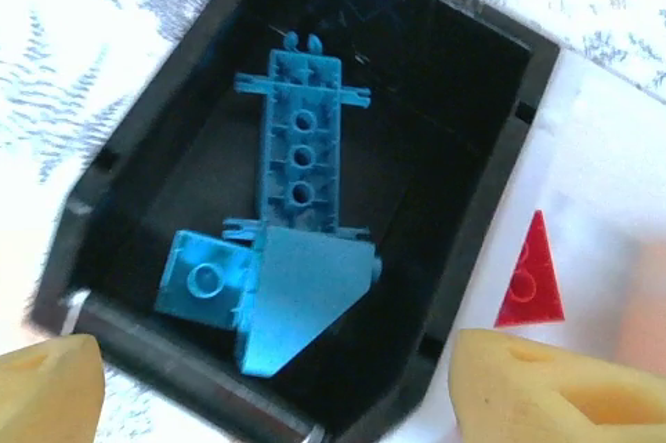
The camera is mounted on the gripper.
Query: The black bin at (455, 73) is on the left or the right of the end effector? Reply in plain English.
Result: In the photo, the black bin at (455, 73) is found to the right of the gripper.
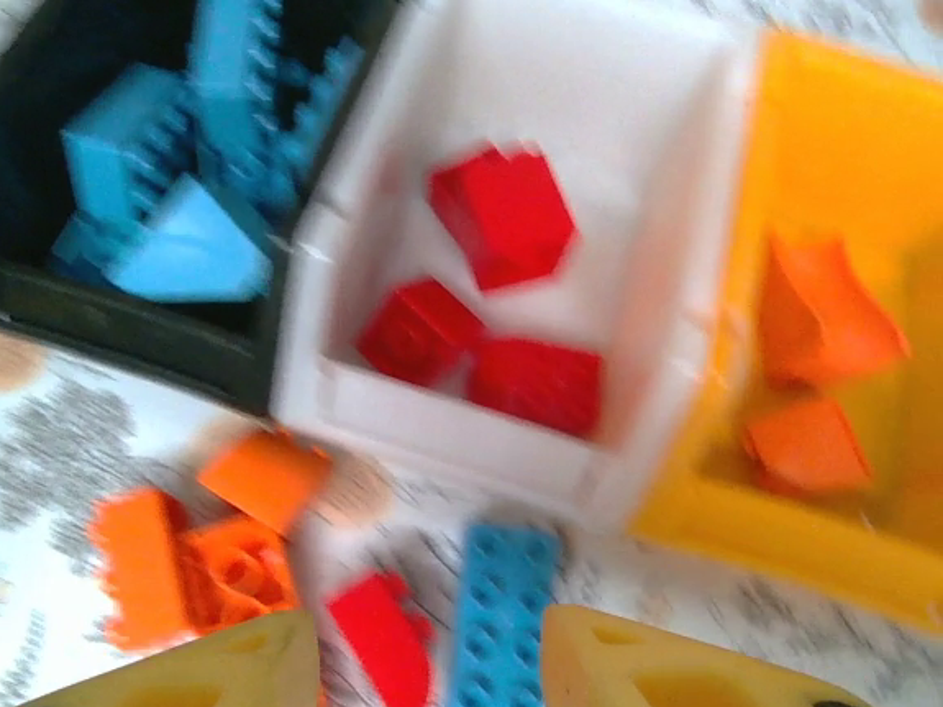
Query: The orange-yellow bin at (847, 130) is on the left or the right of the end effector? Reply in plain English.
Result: In the photo, the orange-yellow bin at (847, 130) is found to the right of the gripper.
